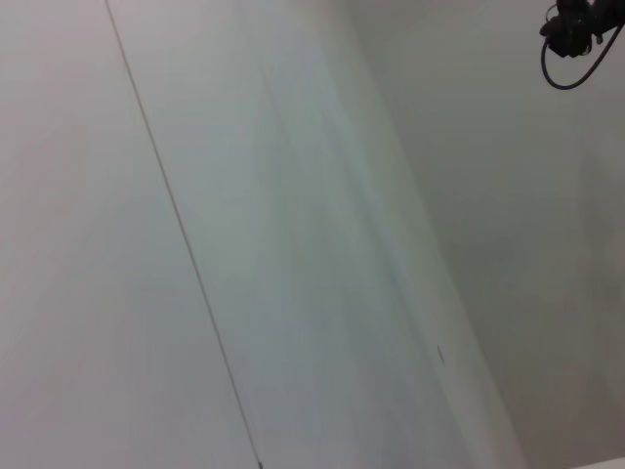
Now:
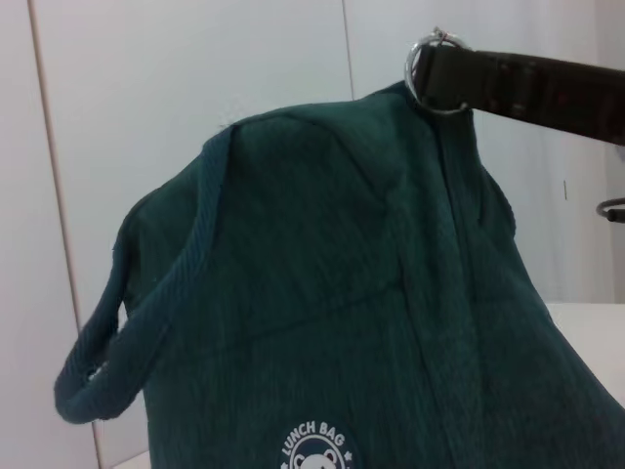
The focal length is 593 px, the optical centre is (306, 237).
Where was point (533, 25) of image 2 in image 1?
[376, 229]
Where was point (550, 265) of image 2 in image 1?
[459, 452]
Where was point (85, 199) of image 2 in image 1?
out of view
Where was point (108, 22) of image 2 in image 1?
out of view
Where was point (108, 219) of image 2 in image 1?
out of view
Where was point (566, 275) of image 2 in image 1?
[476, 456]
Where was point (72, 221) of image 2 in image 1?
out of view
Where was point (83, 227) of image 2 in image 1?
out of view
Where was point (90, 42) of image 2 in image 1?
out of view
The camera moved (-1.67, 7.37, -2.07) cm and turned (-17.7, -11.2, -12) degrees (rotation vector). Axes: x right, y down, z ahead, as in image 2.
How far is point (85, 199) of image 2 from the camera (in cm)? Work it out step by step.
Same point in image 1: out of view, so can't triangulate
Depth ~ 43.2 cm
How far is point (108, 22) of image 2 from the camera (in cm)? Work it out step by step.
Same point in image 1: out of view, so can't triangulate
Depth ~ 44.8 cm
